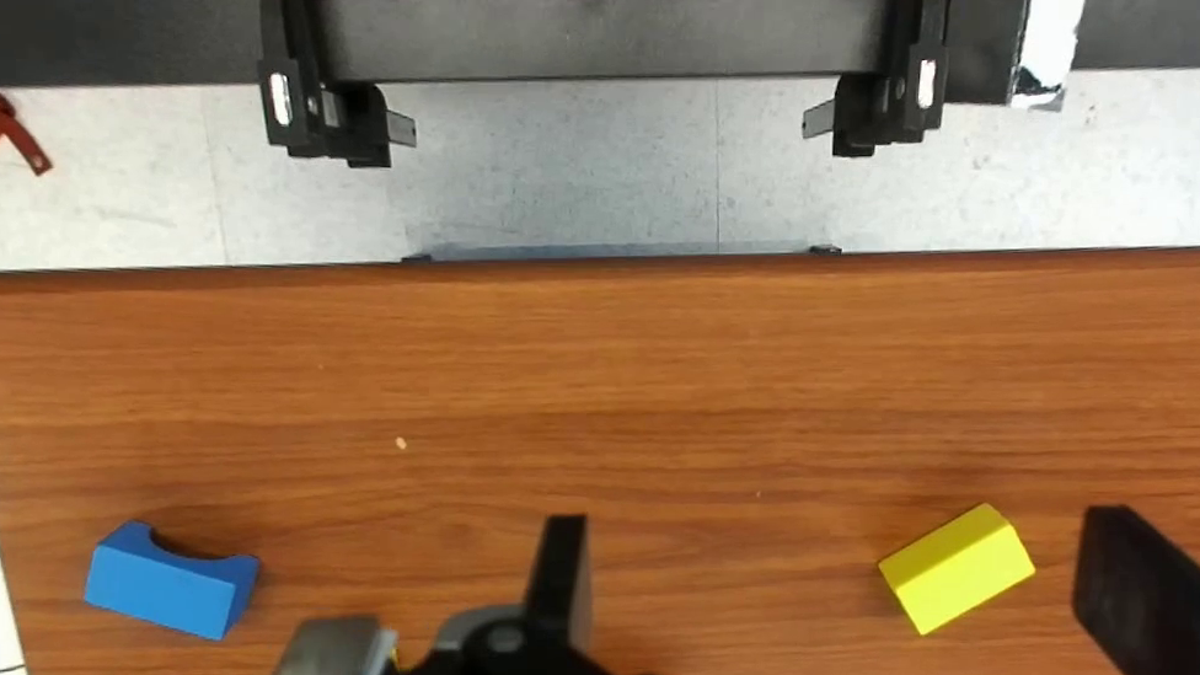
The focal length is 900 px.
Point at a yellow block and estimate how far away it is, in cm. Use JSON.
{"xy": [965, 561], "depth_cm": 42.1}
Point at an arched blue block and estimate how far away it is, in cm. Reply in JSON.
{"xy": [173, 592], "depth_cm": 39.2}
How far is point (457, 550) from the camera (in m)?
0.426
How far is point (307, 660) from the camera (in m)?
0.105
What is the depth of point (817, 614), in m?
0.447
